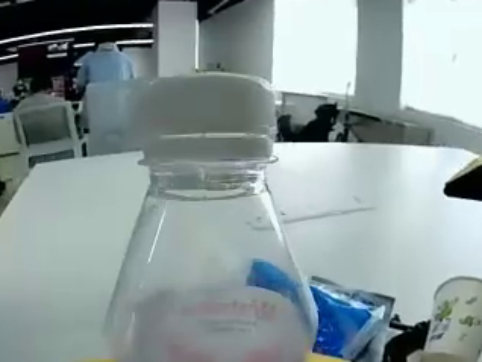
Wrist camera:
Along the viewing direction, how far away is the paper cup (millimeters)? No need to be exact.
199 millimeters
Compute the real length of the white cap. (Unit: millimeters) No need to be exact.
30 millimeters
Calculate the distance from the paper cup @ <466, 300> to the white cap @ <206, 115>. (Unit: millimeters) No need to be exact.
280 millimeters
